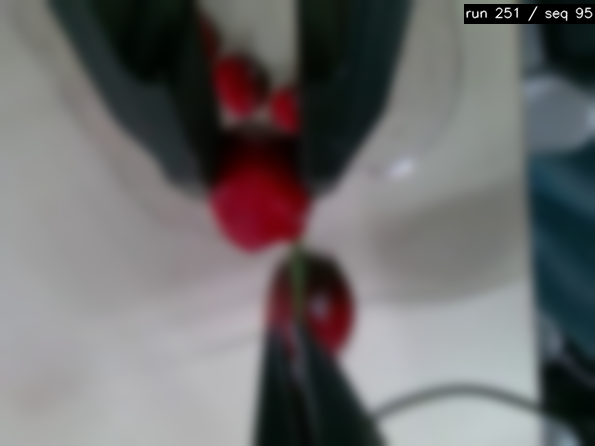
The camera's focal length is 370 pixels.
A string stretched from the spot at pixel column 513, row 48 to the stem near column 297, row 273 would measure 21.1 centimeters.
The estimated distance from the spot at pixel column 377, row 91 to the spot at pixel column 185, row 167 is 3.9 centimeters.
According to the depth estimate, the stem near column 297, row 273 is 9.0 centimeters from the camera.
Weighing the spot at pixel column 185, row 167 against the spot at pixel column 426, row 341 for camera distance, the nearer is the spot at pixel column 185, row 167.
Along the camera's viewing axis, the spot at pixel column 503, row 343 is 32.4 centimeters out.
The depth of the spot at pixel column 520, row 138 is 23.9 centimeters.
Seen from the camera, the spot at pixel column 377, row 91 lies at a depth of 6.3 centimeters.
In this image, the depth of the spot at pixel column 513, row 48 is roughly 21.3 centimeters.
